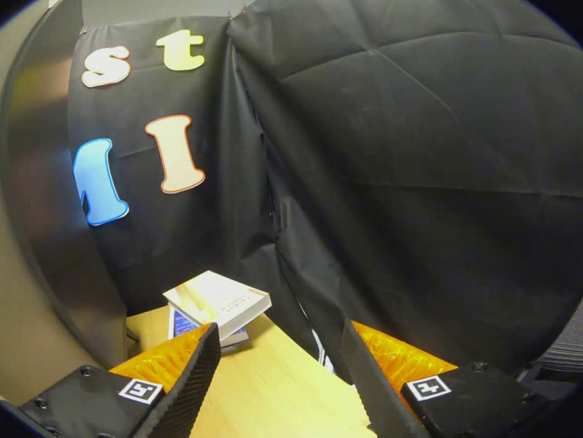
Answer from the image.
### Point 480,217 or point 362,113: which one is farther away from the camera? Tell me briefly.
Farther: point 362,113

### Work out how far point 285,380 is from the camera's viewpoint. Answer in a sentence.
Point 285,380 sits about 0.388m away.

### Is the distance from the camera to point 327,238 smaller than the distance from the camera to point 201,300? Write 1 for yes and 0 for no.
0

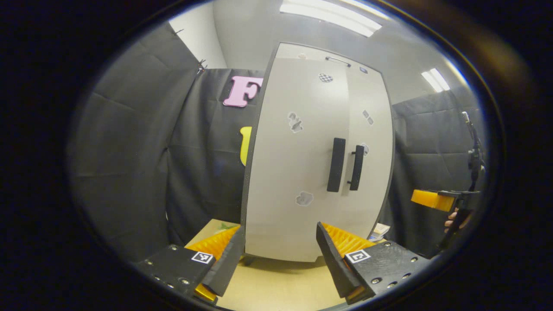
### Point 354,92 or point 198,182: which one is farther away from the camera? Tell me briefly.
Farther: point 198,182

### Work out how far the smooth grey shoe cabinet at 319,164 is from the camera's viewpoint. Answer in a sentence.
The smooth grey shoe cabinet at 319,164 sits about 0.401m away.

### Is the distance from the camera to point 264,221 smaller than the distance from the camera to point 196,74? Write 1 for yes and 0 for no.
1

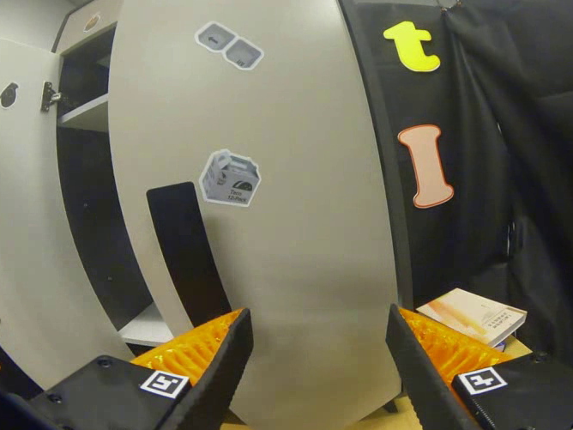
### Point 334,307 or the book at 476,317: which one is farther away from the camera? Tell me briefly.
Farther: the book at 476,317

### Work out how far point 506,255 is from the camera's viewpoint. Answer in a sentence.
Point 506,255 sits about 0.772m away.

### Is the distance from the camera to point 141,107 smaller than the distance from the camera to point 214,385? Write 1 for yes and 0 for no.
0

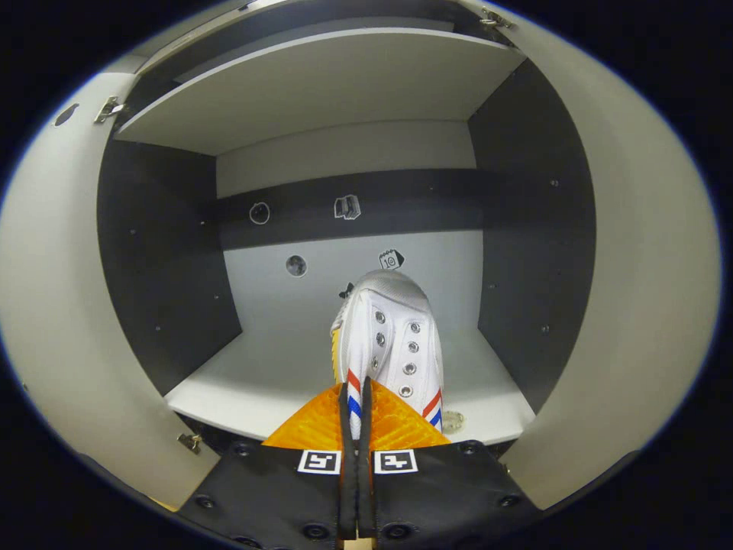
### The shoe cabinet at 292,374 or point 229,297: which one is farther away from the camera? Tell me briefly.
Farther: point 229,297

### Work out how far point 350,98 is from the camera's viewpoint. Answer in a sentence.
Point 350,98 sits about 0.256m away.

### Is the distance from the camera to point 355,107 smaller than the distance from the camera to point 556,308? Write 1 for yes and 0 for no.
0

